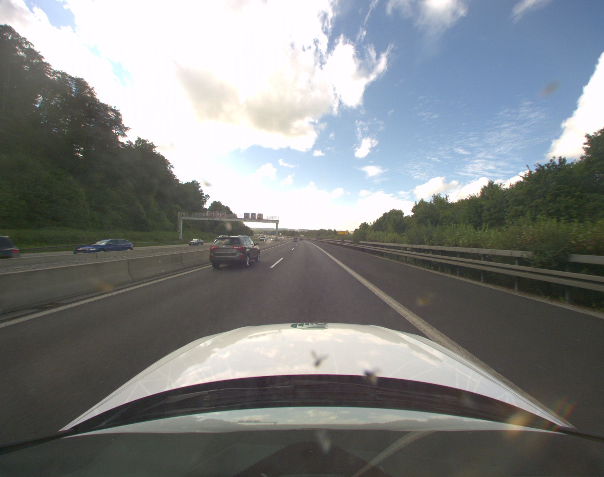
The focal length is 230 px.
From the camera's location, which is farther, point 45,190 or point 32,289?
point 45,190

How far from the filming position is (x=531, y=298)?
18.0 ft

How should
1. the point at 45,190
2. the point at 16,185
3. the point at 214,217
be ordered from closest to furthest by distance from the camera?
the point at 16,185 < the point at 45,190 < the point at 214,217

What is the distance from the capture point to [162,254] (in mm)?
12692

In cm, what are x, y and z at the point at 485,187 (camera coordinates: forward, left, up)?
(3937, -3126, 861)

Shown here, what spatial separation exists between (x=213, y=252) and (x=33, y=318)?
544cm

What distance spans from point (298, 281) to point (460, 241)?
709 centimetres

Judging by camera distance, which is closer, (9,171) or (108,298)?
(108,298)

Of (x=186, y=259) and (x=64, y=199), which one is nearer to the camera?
(x=186, y=259)

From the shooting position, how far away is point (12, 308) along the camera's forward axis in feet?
16.4

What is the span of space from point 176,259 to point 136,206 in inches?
2509

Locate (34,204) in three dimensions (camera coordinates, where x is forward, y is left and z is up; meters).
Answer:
(37.97, 45.60, 5.39)

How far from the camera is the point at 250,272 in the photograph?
33.9 feet

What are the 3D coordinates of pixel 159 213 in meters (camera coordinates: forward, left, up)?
(73.47, 47.74, 7.70)

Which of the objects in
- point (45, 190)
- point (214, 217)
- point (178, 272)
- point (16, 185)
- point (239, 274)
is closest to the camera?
point (239, 274)

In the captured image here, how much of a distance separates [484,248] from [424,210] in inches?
1747

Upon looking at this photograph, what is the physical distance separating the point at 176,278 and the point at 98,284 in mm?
2325

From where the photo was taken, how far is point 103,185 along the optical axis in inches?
2256

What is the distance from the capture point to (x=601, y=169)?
25035 mm

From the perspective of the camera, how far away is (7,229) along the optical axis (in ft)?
111

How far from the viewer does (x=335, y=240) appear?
50402 millimetres

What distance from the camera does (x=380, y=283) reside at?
7521 millimetres

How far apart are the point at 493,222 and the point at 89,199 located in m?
79.2
